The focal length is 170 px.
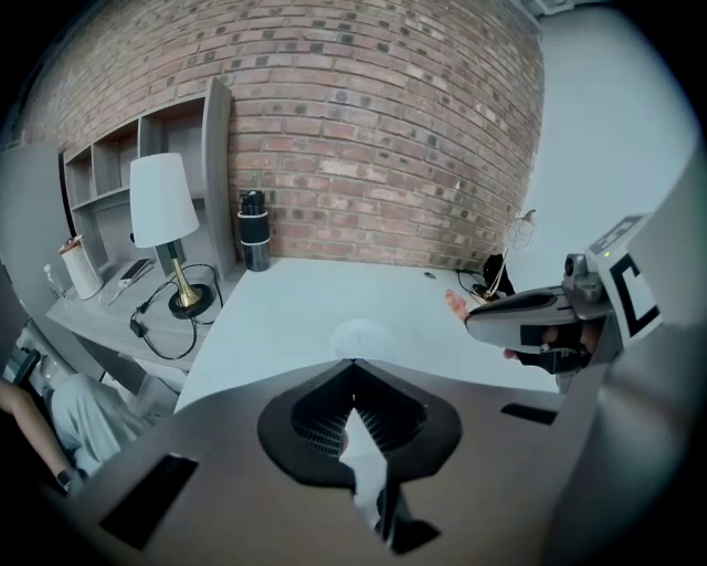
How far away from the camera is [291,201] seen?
51.5 centimetres

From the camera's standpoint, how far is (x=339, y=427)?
3.19 inches

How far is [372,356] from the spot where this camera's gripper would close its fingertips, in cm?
23.8

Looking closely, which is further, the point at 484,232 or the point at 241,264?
the point at 484,232

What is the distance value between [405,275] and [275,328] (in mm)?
514

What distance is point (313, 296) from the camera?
18.16 inches

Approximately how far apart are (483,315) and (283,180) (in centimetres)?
60.4

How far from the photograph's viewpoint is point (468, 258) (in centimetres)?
77.7

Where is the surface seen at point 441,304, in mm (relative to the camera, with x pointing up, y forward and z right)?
(-81, 530, 305)

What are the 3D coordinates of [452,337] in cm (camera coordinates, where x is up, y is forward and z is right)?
(-15.5, 40.3, 27.3)

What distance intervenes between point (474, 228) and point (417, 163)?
43.7cm

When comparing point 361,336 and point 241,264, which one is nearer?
point 361,336

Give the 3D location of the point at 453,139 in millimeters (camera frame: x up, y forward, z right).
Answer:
(527, 454, 377)

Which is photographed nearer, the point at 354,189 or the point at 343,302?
the point at 343,302

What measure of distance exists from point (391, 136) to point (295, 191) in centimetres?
36.9

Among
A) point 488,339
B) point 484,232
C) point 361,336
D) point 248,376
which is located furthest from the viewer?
point 484,232

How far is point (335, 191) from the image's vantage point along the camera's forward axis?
522mm

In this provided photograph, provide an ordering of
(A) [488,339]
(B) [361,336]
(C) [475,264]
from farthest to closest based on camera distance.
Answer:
(C) [475,264]
(B) [361,336]
(A) [488,339]

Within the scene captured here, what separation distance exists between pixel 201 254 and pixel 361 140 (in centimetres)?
69.0

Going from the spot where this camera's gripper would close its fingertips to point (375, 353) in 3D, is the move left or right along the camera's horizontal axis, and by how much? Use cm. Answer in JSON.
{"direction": "right", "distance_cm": 3.9}

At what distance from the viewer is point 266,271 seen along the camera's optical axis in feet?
1.726

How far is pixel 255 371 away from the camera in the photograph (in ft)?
0.840

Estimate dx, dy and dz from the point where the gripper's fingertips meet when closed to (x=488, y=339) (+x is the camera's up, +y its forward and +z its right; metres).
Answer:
(-0.006, 0.026, 0.129)

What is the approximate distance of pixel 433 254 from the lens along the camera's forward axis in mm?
729

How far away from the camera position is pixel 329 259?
25.93 inches

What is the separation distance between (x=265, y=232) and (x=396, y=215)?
1.517ft

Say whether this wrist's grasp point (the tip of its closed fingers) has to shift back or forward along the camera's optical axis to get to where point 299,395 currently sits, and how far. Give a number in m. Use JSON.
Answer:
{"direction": "back", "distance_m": 0.053}
